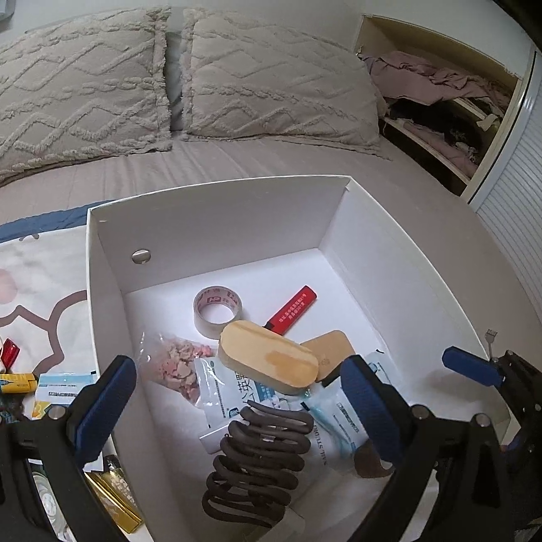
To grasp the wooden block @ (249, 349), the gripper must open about 4.2 cm.
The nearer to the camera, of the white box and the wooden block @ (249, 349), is the wooden block.
